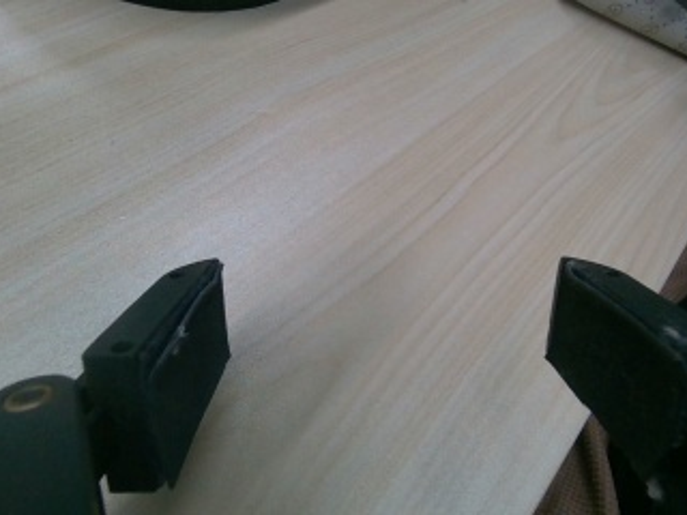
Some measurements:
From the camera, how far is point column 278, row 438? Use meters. 0.120
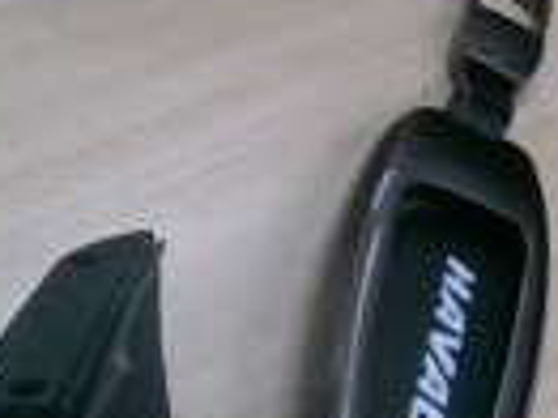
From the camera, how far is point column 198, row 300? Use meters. 0.163
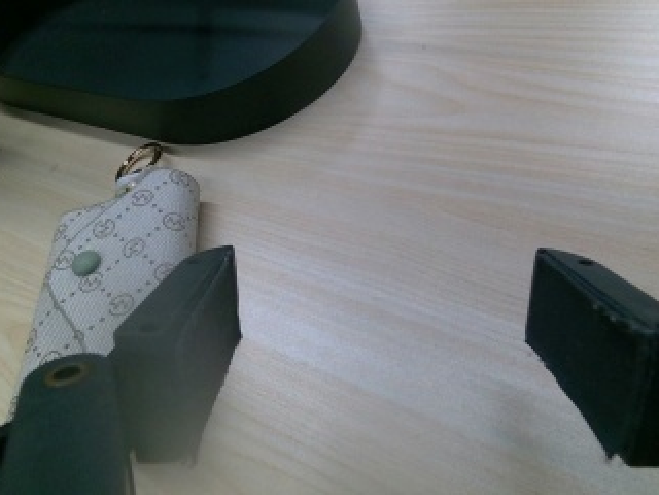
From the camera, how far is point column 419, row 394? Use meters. 0.141
